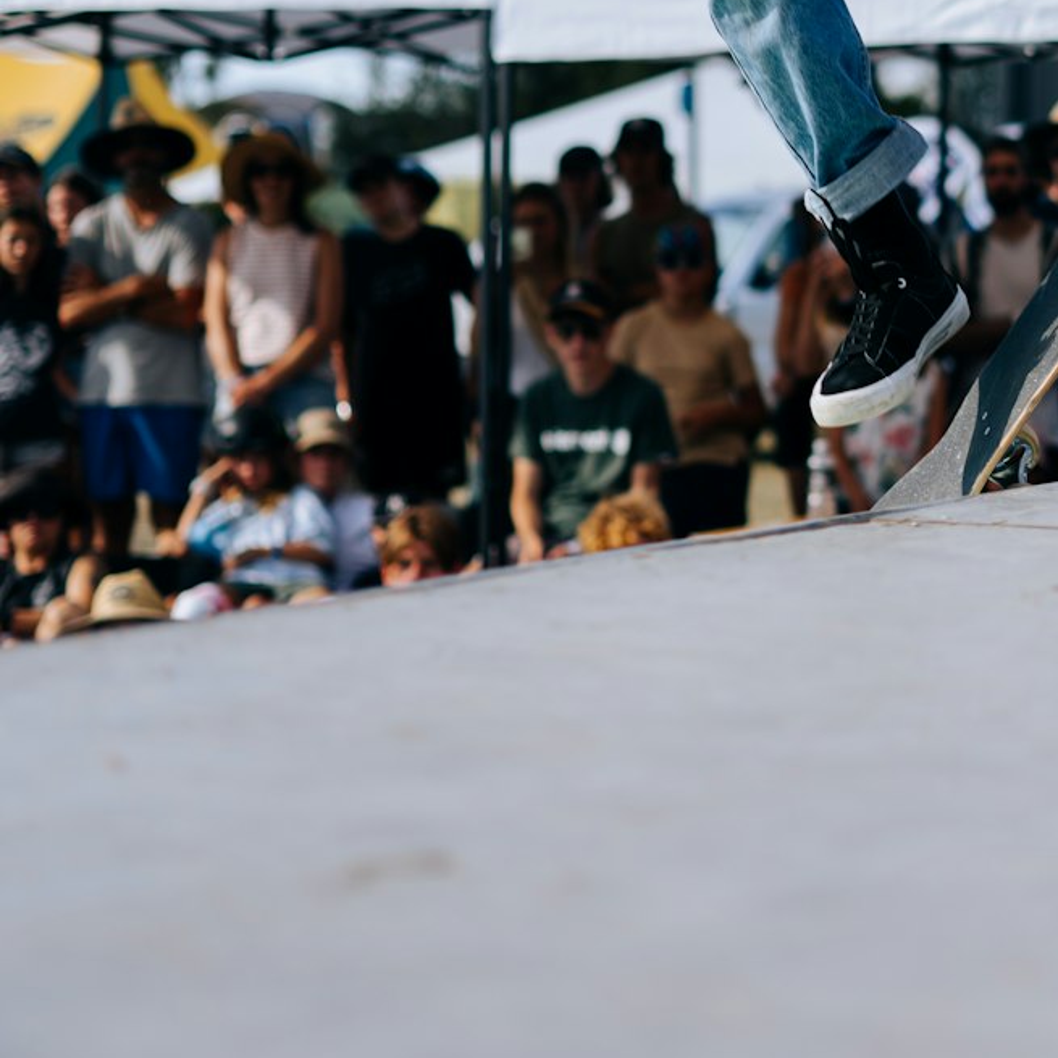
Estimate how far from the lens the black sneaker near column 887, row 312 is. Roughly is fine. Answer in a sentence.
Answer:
The distance from the camera to the black sneaker near column 887, row 312 comes out to 428 centimeters.
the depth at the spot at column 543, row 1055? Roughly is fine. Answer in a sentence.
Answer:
The distance between the lens and the spot at column 543, row 1055 is 217 centimeters.
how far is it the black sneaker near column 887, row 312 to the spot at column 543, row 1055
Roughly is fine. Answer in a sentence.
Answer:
The 3D distance between the black sneaker near column 887, row 312 and the spot at column 543, row 1055 comes to 216 centimeters.
